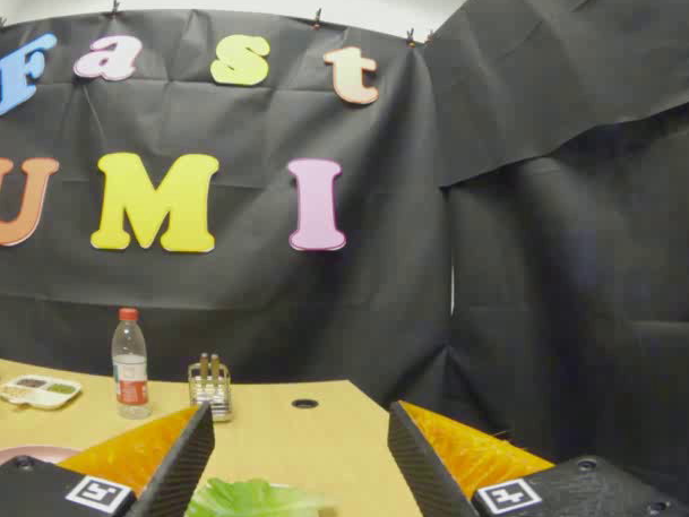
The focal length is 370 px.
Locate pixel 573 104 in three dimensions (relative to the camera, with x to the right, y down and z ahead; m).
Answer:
(0.535, -0.392, 0.639)

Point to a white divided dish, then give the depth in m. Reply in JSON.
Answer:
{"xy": [40, 390], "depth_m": 0.484}

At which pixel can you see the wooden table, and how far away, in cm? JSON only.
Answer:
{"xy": [284, 437], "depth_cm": 53.1}

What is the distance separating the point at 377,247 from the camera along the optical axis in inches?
43.86

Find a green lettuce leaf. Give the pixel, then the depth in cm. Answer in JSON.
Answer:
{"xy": [250, 510], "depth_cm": 26.1}

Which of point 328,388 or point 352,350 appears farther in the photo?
point 352,350

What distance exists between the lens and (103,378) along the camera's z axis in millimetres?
686

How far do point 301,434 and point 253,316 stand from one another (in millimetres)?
504

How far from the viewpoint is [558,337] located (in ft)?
2.341

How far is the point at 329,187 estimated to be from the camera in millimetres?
1086

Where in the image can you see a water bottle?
(130,363)

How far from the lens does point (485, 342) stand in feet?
3.121

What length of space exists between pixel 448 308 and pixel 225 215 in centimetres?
75.0

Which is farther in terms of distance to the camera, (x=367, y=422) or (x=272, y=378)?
(x=272, y=378)

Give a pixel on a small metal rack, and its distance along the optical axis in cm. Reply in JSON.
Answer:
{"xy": [210, 386], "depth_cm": 57.4}

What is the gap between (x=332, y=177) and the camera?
108.9 cm

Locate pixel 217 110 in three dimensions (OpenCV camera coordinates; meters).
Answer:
(-0.386, -0.525, 0.991)

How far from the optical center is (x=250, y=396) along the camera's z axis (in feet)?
2.386

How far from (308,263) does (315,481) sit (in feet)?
2.444

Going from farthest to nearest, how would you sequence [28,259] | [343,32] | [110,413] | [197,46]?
[343,32], [197,46], [28,259], [110,413]

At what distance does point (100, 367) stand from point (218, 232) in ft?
1.851

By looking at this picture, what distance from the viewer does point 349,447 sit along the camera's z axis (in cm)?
50.0
